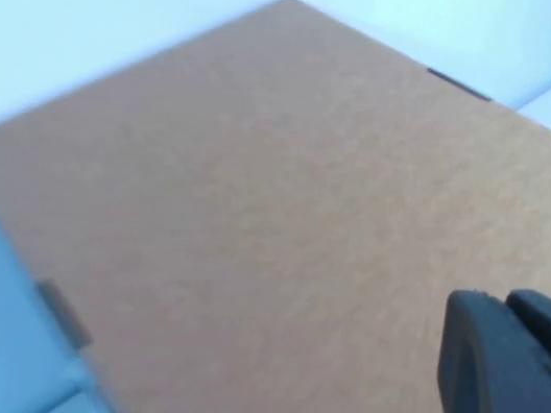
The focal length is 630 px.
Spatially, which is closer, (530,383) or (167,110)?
(530,383)

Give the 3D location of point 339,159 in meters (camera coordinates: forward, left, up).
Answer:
(0.352, -0.036, 0.026)

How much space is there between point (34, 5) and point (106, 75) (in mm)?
69

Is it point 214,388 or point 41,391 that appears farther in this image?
point 41,391

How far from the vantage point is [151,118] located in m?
0.388

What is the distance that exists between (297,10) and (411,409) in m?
0.311

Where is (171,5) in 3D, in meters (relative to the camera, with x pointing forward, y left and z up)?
(0.420, 0.069, 0.134)

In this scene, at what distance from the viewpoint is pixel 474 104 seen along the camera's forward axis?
376 mm

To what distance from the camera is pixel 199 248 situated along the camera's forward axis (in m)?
0.315

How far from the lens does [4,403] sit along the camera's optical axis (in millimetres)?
530

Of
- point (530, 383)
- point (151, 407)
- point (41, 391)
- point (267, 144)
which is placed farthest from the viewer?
point (41, 391)

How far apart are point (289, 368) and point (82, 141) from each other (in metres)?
0.197

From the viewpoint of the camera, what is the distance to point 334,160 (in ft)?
1.156

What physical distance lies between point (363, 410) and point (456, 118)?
189 millimetres

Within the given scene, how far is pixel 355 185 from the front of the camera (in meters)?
0.338

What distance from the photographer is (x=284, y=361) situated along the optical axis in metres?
0.268

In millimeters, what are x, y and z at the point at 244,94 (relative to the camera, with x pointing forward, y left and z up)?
(399, 19, 71)

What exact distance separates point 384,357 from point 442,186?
0.107m

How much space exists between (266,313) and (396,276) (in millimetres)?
62

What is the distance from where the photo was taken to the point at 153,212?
334 millimetres

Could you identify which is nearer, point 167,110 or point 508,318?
point 508,318

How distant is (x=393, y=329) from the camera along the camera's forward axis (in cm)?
27.6

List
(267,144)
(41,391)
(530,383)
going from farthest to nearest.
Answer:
(41,391) > (267,144) > (530,383)
